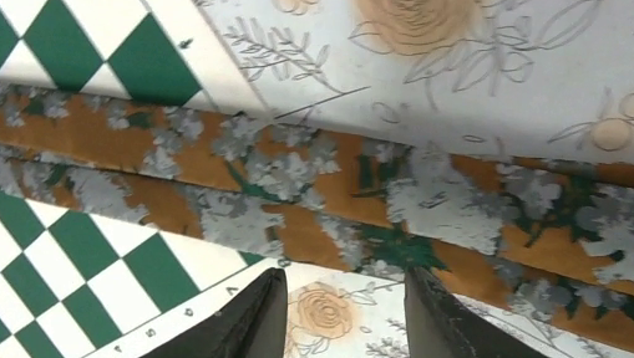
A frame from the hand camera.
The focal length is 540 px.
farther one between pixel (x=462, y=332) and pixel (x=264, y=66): pixel (x=264, y=66)
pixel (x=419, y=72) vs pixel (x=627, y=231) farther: pixel (x=419, y=72)
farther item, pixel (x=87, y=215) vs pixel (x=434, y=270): pixel (x=87, y=215)
